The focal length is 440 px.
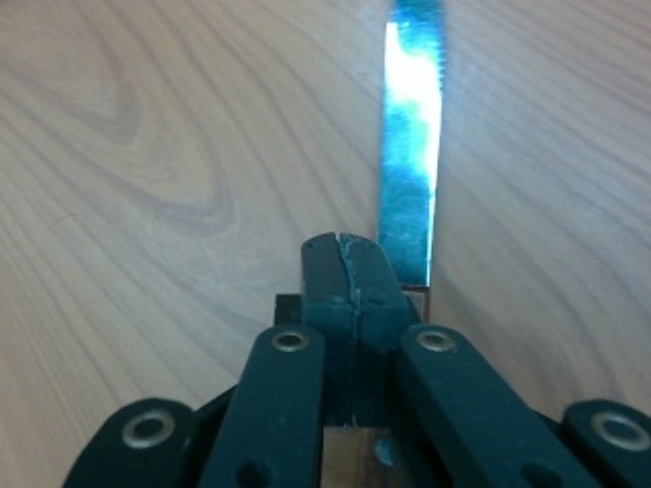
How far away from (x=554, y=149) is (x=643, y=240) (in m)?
0.030

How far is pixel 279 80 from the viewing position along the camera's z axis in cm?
13.5

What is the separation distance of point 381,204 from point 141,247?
0.241ft

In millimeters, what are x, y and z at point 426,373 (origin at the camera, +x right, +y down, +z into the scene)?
(14, 18, 63)

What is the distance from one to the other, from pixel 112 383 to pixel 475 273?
4.18 inches

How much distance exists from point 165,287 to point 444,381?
0.304 feet

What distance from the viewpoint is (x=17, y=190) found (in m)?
0.147

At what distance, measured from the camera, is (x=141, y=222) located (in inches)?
5.29

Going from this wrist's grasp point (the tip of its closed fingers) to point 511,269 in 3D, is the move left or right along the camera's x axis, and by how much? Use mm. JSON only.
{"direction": "right", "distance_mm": 43}

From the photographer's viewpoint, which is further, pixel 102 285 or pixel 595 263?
pixel 102 285

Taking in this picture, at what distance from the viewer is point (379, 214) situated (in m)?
0.116

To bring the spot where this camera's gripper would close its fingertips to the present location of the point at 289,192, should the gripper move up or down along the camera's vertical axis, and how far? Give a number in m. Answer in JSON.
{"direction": "up", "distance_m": 0.021}

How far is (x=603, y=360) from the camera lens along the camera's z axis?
103 millimetres

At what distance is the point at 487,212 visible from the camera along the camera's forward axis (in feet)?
0.377

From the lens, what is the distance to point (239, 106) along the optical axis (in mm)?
136

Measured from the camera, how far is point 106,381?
4.99 inches

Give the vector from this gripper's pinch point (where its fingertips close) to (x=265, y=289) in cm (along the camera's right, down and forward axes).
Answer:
(-1.9, 0.6, 0.9)

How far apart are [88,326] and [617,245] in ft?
0.478

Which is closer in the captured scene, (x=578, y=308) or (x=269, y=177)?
(x=578, y=308)

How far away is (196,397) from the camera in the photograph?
0.395 feet

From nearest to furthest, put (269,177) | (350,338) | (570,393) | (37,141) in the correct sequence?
(350,338), (570,393), (269,177), (37,141)

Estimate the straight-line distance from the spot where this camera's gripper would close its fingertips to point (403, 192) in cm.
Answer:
2.8

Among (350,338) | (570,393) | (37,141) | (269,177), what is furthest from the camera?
(37,141)

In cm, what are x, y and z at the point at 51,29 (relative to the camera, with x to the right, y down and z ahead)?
(-10.3, -8.1, 15.9)

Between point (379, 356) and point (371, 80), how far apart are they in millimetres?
85

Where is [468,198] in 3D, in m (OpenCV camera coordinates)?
(0.037, -0.012, 0.117)
